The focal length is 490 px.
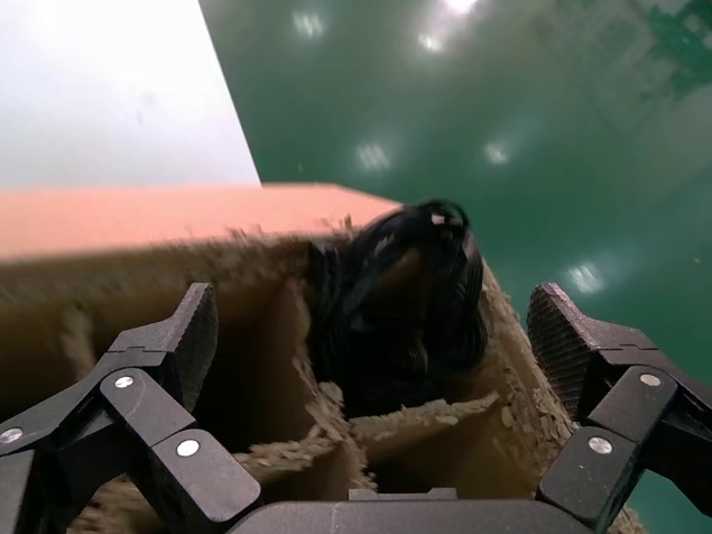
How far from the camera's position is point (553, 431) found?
0.754ft

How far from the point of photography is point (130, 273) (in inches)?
7.62

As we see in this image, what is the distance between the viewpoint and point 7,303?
6.80 inches

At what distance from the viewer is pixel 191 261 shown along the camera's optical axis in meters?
0.206

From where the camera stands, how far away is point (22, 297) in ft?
0.575

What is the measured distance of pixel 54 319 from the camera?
186 mm

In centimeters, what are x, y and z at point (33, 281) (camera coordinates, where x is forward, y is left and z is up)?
(17.5, 11.9, -0.5)

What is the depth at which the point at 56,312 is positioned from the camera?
0.607 feet

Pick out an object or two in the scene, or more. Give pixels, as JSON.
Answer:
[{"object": "green floor", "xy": [579, 121]}]

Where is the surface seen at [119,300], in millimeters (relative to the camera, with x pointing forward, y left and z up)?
(197, 97, -14)

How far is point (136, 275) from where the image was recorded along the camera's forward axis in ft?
0.642
